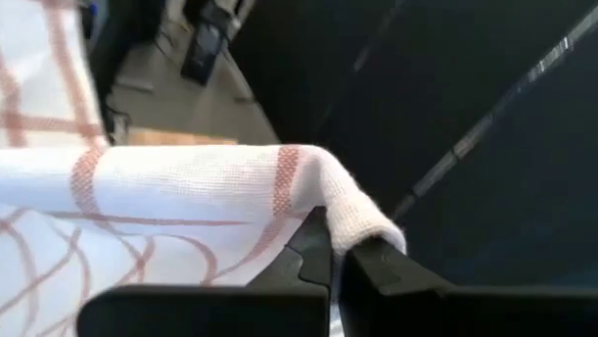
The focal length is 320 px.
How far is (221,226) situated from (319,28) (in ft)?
5.788

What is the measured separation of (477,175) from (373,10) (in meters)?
0.876

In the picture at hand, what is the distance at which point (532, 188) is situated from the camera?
1105 millimetres

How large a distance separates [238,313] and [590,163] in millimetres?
1348

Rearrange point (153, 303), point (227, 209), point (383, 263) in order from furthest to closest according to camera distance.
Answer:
point (227, 209), point (383, 263), point (153, 303)

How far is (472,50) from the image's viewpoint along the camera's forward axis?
120.0 centimetres

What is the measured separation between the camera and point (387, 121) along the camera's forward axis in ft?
4.835

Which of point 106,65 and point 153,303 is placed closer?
point 153,303

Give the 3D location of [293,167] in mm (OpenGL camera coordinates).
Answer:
(-2, 1, -111)

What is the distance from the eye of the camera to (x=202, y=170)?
11.8cm

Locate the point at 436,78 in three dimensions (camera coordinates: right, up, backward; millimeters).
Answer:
(567, 370, -1305)

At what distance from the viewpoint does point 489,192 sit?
1198 millimetres

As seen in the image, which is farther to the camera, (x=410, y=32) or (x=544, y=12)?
(x=410, y=32)

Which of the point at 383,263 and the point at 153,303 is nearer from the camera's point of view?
the point at 153,303

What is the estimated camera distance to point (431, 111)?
4.358 feet

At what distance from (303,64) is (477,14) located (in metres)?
0.897

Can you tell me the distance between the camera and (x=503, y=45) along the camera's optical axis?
1.129 metres

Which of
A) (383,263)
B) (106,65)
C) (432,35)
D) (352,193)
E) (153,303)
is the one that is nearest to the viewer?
(153,303)

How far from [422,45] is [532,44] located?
0.394 metres

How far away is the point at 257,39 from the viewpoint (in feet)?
6.724

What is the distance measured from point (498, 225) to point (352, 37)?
1.063m

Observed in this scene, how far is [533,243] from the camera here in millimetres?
1114

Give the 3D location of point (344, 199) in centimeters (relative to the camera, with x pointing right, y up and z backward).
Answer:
(1.2, -0.8, -8.7)
